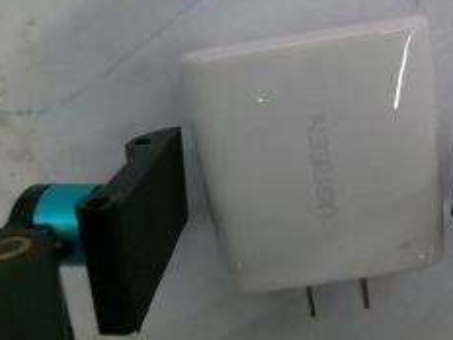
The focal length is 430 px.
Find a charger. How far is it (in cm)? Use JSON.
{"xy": [313, 169], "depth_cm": 7.8}
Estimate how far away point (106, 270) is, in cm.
6.6
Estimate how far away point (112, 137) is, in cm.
10.5
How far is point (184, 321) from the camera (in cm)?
11.9
